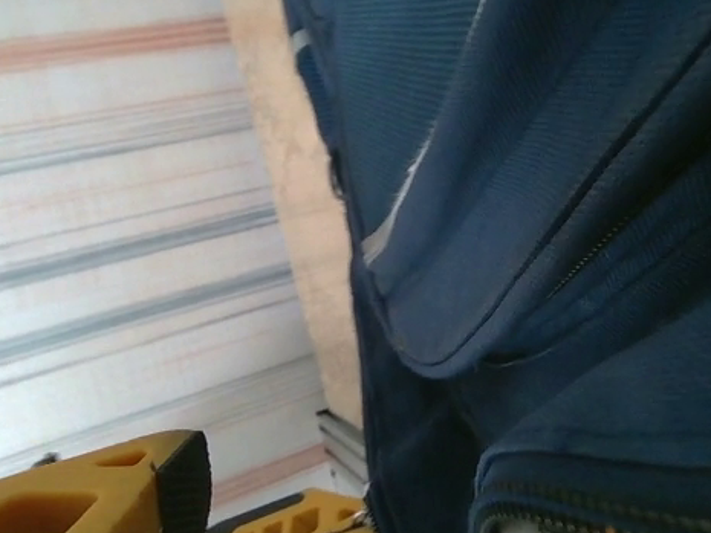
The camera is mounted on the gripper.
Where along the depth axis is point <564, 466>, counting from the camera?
Maybe 82 millimeters.

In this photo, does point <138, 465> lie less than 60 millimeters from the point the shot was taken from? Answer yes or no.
no

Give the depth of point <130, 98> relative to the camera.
I'd say 662 millimeters.

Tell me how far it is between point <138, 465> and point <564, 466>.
57 millimeters or so.

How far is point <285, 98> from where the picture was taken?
I'd say 533 millimeters.

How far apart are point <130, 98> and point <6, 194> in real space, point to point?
Straight line: 162 millimeters.

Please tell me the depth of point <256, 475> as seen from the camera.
Roughly 720 millimeters.

